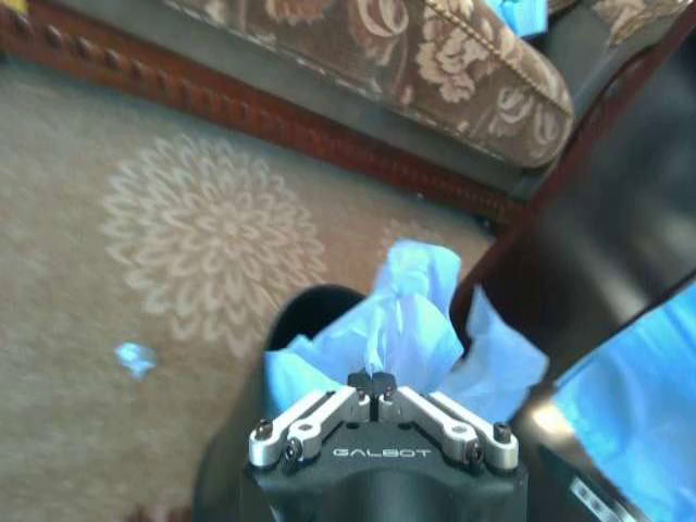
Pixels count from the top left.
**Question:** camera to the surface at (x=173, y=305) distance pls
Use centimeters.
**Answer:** Approx. 59.3 centimeters.

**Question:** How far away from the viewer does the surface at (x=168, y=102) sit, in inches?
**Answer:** Approx. 27.4 inches.

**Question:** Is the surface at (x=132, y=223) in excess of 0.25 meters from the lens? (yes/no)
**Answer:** Yes.

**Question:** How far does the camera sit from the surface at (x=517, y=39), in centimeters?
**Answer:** Approx. 89.7 centimeters.

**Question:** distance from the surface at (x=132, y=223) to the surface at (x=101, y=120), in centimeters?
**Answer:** Approx. 20.7 centimeters.

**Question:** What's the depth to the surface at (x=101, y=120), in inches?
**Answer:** Approx. 27.6 inches.

